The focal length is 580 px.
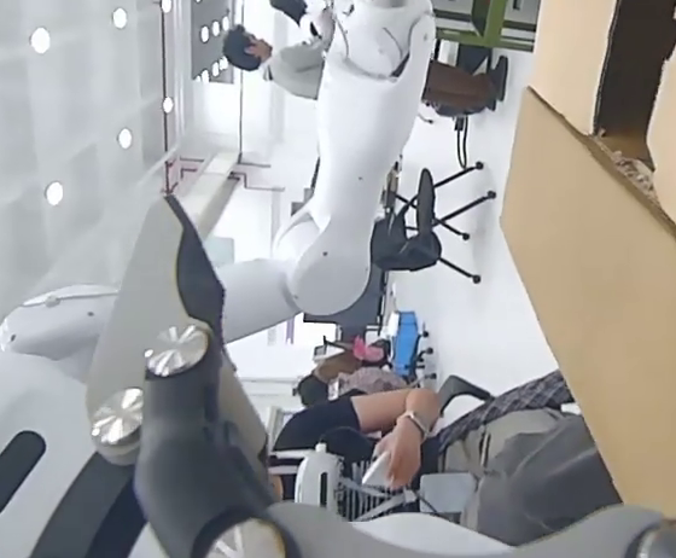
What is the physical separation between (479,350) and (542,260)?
3162mm

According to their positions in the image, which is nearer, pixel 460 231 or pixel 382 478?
pixel 382 478

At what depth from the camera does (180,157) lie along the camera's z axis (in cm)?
770.6

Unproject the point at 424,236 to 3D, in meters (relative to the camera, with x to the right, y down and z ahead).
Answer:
(0.470, -0.248, 3.451)

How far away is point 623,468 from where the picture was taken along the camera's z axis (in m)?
0.24

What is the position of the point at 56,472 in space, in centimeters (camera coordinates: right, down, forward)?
(-19.8, 13.5, 48.9)

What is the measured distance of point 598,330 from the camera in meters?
0.27

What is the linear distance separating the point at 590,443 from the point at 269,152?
6546 mm

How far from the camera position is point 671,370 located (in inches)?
8.14

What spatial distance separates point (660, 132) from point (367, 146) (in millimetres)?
491

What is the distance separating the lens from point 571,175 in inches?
11.99

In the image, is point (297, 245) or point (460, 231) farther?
point (460, 231)

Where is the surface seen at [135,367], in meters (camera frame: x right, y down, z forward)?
(-0.029, 0.012, 0.096)

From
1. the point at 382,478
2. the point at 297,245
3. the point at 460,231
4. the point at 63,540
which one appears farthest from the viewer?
the point at 460,231

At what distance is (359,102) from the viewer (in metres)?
0.65

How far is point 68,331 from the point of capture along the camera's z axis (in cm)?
67.8

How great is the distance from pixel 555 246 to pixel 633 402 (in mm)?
117

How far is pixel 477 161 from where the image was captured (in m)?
3.45

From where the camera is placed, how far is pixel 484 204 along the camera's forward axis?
3321 mm

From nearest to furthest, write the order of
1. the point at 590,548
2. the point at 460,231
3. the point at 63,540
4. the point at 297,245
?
the point at 590,548
the point at 63,540
the point at 297,245
the point at 460,231

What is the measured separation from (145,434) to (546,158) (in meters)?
0.31

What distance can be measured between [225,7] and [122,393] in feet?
25.34
